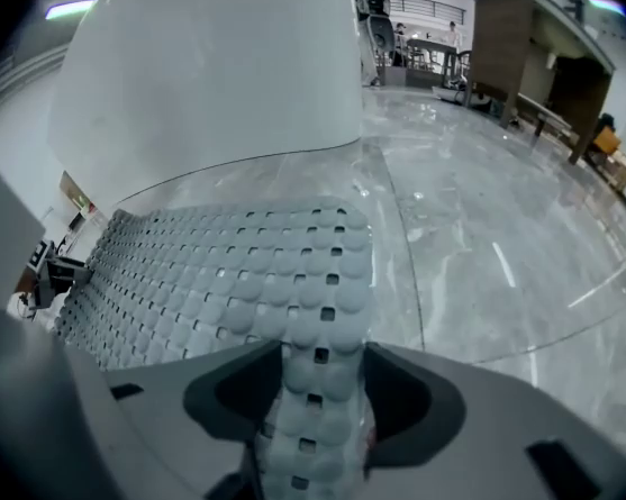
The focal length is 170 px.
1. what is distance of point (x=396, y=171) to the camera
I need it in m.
0.219
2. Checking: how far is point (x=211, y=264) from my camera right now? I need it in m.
0.138
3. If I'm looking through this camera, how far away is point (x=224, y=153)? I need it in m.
0.306
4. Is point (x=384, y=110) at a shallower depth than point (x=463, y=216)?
No
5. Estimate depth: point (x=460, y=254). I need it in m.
0.129
